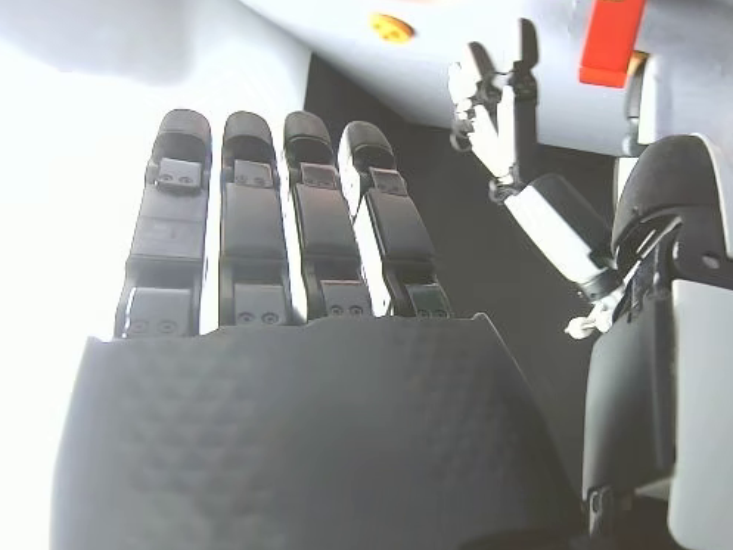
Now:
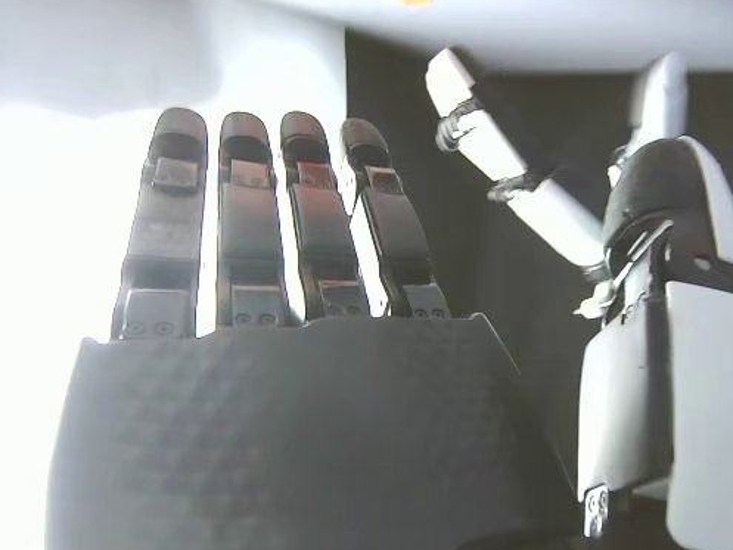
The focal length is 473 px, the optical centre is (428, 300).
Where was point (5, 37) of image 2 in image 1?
out of view
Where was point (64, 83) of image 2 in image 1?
[39, 30]
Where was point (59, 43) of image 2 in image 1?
out of view
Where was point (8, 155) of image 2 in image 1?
out of view
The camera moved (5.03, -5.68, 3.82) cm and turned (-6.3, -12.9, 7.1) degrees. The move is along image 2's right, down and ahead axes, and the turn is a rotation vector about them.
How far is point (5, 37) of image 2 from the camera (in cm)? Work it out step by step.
Match in image 1: out of view, so can't triangulate
Depth ≈ 39.7 cm
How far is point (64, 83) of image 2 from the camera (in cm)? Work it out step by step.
Match in image 1: (39, 30)
Lens distortion: too large to triangulate
Depth ≈ 44.3 cm
